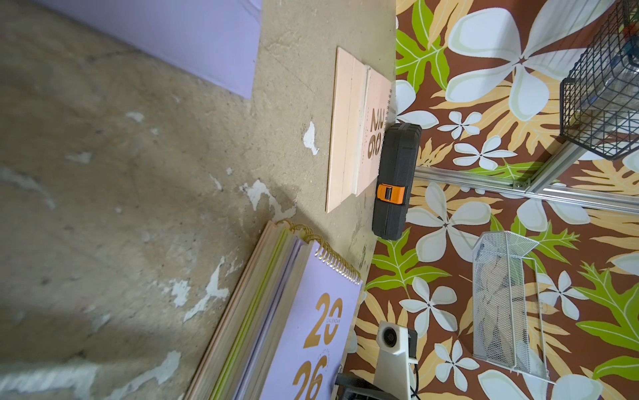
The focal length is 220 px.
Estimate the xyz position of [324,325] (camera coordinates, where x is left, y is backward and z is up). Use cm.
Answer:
(-0.5, -17.7, -9.2)

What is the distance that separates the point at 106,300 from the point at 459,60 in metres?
0.59

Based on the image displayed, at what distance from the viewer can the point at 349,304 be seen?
9.10 inches

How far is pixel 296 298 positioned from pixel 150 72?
4.61 inches

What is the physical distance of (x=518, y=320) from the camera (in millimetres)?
546

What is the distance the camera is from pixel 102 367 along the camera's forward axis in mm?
82

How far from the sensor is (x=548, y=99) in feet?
1.46

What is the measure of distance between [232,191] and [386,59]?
1.203 ft

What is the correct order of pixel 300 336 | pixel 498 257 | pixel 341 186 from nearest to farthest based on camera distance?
pixel 300 336 < pixel 341 186 < pixel 498 257

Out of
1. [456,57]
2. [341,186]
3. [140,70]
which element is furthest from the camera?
[456,57]

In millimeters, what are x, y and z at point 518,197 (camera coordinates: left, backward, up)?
(-600, -670, 6)

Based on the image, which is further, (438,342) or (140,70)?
(438,342)

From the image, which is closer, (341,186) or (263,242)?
(263,242)

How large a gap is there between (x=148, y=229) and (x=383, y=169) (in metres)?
0.45

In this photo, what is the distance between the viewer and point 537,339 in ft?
1.71

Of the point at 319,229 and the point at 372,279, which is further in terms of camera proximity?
the point at 372,279

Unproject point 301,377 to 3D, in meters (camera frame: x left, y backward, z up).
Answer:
(0.012, -0.153, -0.114)

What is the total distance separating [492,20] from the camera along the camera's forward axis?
37.4cm

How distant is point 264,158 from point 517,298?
0.73m

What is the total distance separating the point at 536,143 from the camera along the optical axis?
21.17 inches

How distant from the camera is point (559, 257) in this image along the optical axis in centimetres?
57.9

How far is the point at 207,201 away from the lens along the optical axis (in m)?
0.11

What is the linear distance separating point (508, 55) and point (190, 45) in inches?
21.52
